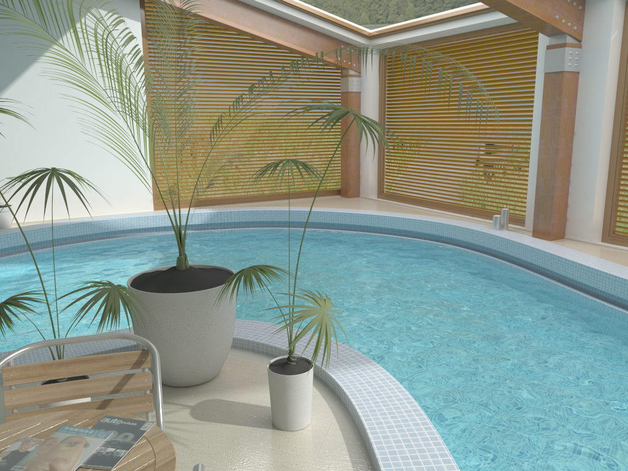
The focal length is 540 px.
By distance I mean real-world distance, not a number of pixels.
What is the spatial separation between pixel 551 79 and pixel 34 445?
7213 mm

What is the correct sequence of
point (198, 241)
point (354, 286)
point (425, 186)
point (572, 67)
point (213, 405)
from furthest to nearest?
point (425, 186)
point (198, 241)
point (572, 67)
point (354, 286)
point (213, 405)

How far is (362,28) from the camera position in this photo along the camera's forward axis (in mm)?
10631

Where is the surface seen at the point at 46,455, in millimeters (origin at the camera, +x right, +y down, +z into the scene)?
(-709, 582, 1441)

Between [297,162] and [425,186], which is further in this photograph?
[425,186]

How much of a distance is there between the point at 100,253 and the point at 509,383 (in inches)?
240

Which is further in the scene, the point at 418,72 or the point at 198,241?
the point at 418,72

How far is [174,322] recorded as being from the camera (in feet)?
10.2

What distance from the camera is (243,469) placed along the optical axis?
2.54 m

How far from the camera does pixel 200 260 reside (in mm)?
7436

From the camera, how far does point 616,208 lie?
7.04 metres

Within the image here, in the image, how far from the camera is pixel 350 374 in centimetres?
332

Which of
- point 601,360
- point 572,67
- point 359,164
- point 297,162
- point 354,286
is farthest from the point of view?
point 359,164

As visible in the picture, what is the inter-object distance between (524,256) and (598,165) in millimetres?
1521

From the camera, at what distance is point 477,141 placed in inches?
364

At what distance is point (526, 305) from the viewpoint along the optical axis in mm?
5534

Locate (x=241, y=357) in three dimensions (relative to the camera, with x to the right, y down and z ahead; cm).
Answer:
(-50, 84, 375)

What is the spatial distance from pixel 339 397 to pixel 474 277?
12.6 feet

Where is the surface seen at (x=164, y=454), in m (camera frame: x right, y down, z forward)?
(-0.40, 0.59, 1.45)

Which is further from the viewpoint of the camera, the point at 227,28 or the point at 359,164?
the point at 359,164

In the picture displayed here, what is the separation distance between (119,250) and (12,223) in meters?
2.16

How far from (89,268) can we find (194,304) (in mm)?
4539

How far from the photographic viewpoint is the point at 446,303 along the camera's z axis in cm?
561
